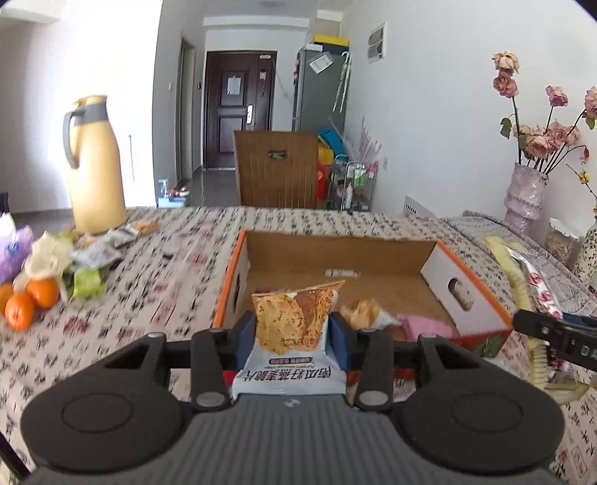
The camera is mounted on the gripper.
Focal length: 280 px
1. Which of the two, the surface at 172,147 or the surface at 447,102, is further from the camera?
The surface at 172,147.
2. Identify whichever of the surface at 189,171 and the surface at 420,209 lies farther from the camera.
The surface at 189,171.
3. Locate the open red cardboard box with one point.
470,294
